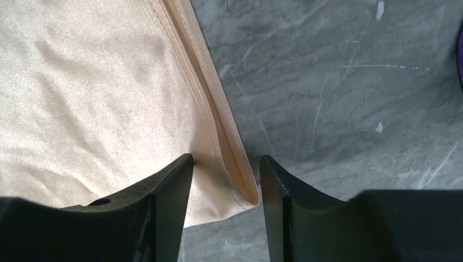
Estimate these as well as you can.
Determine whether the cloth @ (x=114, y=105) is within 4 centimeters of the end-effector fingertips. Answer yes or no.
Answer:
no
